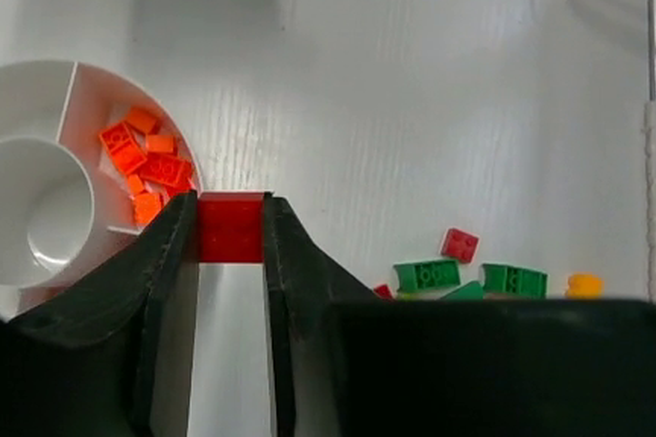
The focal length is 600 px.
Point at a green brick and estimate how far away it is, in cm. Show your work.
Pixel: (422, 275)
Opposite edges: (399, 279), (457, 273)
Span in pixels = sqrt((457 - 399)^2 + (279 - 273)^2) = 58 px
Actual span: about 3.5 cm
Distance from the camera = focal length * actual span / span in pixels = 600 * 3.5 / 58 = 36.2 cm
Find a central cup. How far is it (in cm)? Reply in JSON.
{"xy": [25, 222], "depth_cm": 32.7}
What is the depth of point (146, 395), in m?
0.086
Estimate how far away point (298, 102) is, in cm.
37.1
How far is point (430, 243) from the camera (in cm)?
35.3
